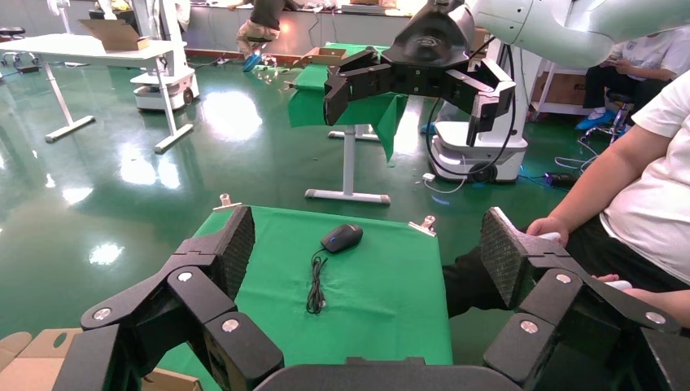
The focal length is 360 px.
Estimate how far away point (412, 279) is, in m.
0.804
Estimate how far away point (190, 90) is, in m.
3.299
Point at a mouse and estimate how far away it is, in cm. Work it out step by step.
Location: (341, 238)
Edge pixels: (323, 248), (360, 229)
Size in pixels = √((360 − 323)² + (248 − 229)²) = 42 px
Physical size ≈ 10.8 cm
Depth = focal length × physical size / size in pixels = 360 × 10.8 / 42 = 92.6 cm
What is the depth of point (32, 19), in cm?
355.9
